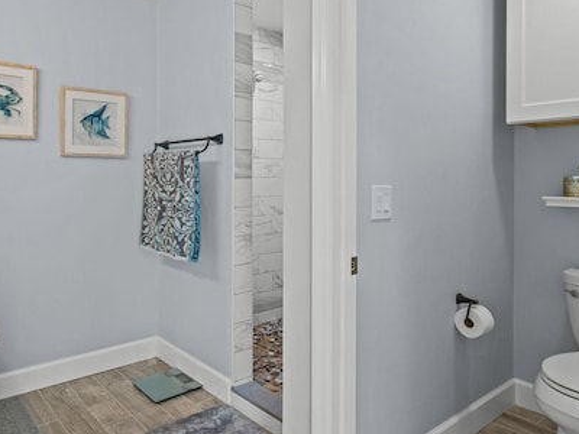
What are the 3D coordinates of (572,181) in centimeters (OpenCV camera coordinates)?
(130, -18, 232)

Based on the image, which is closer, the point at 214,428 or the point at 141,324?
the point at 214,428

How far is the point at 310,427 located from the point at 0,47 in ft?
7.82

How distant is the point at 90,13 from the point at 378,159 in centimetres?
202

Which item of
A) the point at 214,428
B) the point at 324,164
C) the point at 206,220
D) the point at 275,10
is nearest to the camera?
the point at 324,164

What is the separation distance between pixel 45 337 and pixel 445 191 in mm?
2277

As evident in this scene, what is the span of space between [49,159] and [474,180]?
89.4 inches

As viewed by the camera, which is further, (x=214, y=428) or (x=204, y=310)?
(x=204, y=310)

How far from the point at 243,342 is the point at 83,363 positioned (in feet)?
3.36

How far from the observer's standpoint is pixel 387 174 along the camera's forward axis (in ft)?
5.78

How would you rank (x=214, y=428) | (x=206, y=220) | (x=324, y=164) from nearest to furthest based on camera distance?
1. (x=324, y=164)
2. (x=214, y=428)
3. (x=206, y=220)

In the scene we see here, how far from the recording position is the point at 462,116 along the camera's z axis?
2171mm

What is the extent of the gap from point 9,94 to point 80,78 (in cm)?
42

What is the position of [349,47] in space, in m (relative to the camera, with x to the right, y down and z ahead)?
(0.18, -0.54, 1.42)

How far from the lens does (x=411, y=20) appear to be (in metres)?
1.84

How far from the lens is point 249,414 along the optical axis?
235 cm

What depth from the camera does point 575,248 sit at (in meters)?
2.43

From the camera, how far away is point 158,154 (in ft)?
8.54

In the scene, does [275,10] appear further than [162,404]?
Yes

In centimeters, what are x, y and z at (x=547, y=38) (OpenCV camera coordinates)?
(116, -82, 218)

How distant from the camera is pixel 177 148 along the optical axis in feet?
9.04

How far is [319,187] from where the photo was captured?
1.43 meters

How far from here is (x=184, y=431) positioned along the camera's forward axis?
2162 millimetres
